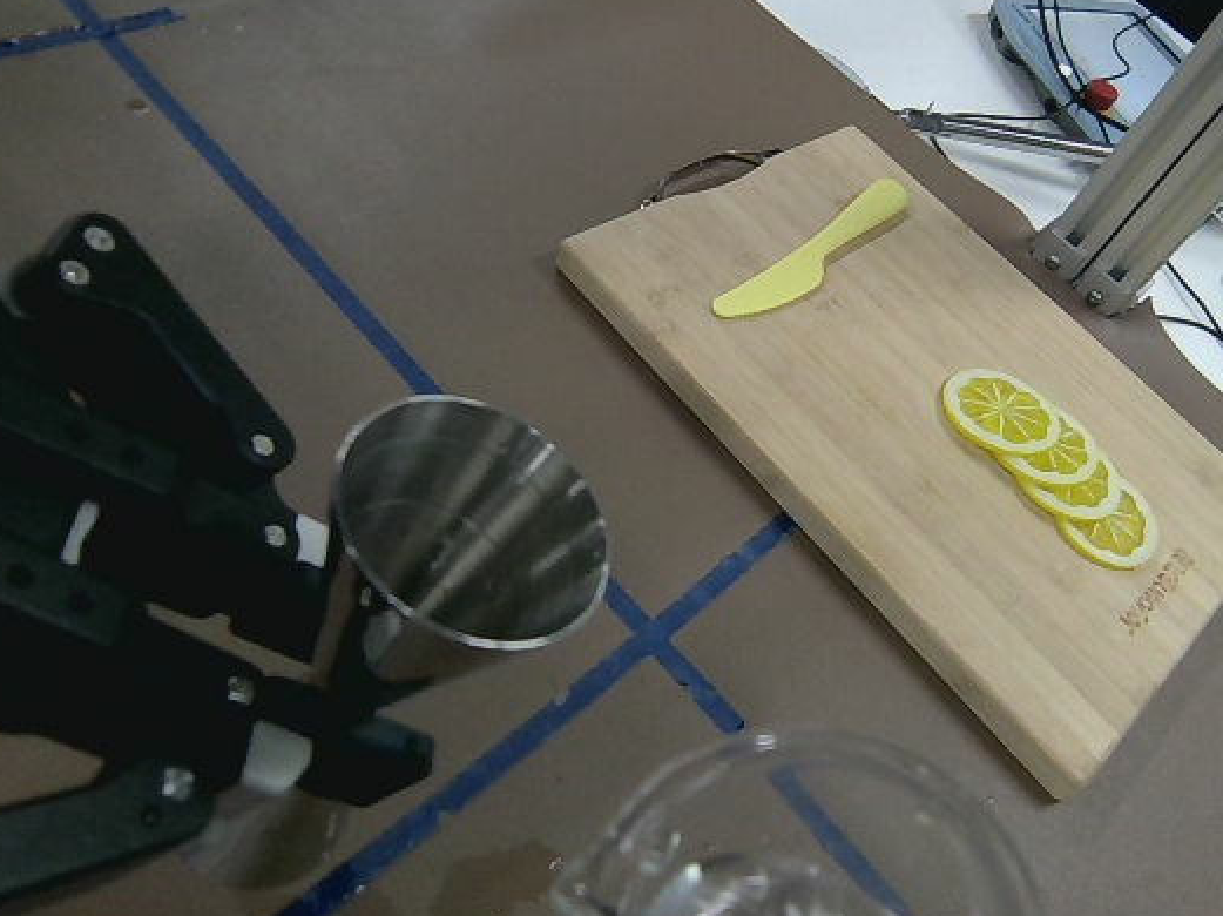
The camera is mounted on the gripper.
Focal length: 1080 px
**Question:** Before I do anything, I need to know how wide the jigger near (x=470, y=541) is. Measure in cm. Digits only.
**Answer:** 4.7

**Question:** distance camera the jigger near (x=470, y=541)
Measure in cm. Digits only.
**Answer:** 20.9

